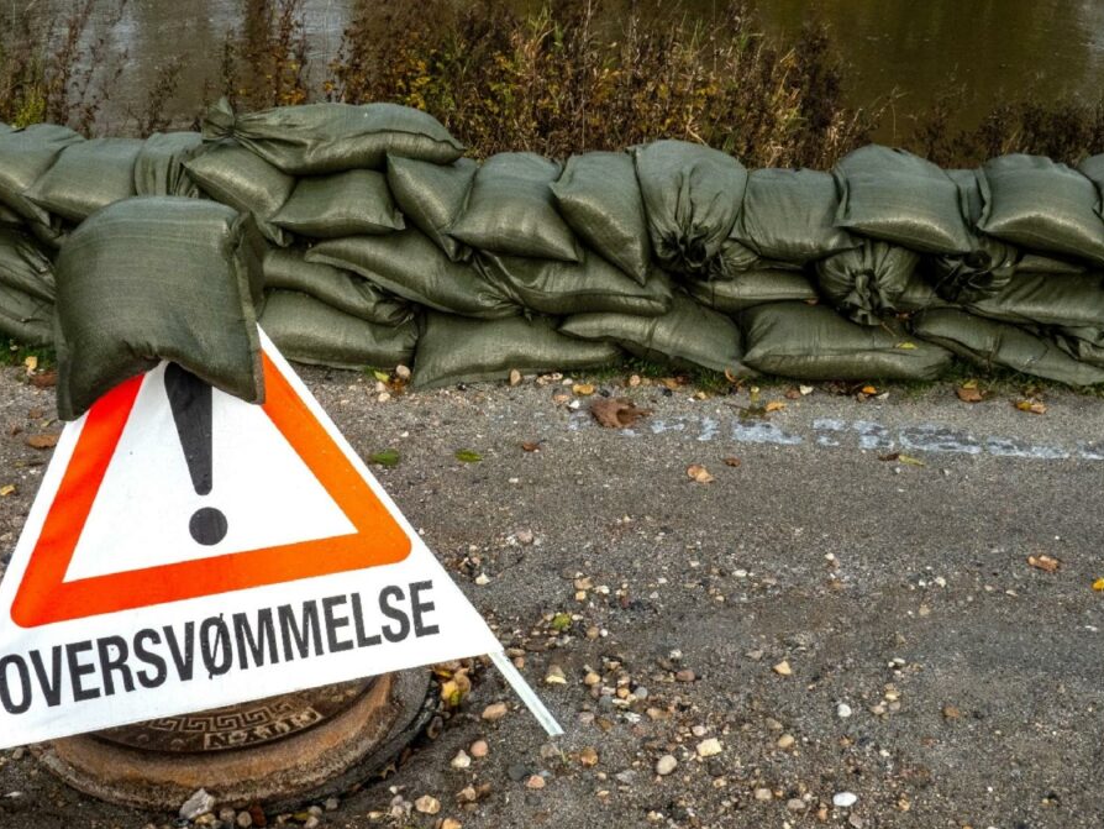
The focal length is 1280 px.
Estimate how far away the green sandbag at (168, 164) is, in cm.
504.7
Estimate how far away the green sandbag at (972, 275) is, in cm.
493.8
